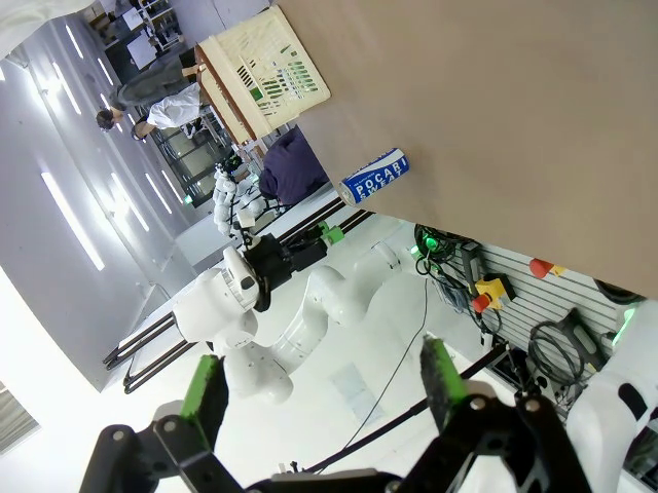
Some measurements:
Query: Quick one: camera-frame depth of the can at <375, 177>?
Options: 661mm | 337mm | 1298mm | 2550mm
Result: 661mm
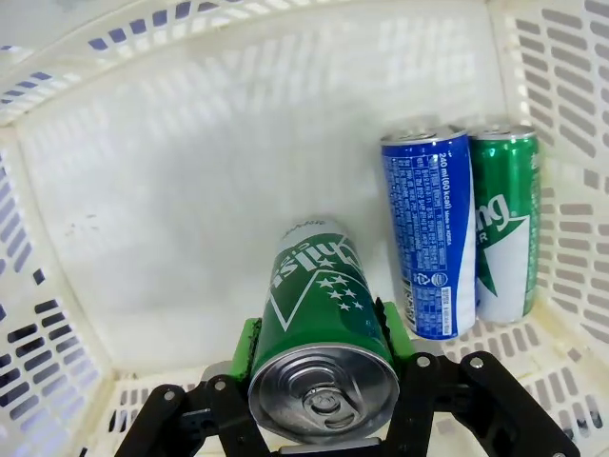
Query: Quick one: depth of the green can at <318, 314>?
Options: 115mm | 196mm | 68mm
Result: 115mm
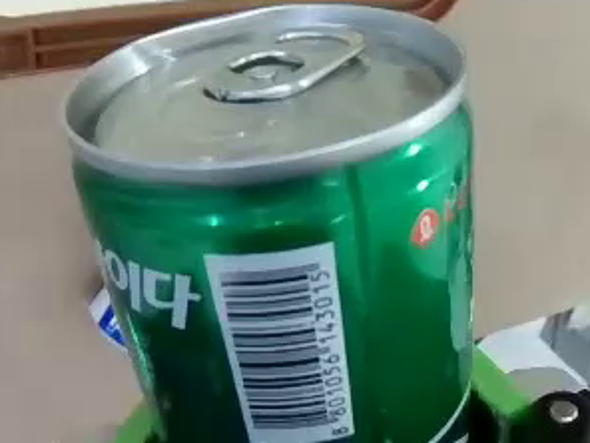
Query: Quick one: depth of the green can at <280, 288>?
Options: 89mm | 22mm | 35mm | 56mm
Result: 89mm
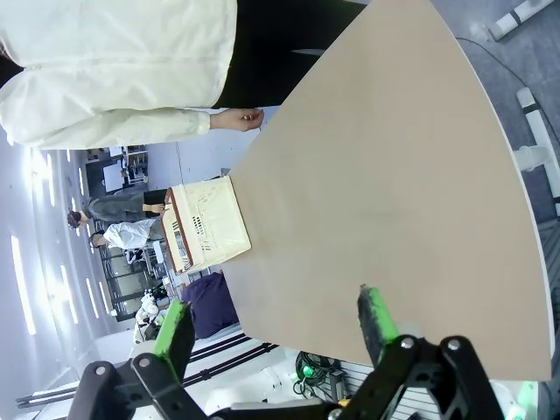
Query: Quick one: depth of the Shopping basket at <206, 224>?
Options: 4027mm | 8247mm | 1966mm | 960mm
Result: 960mm
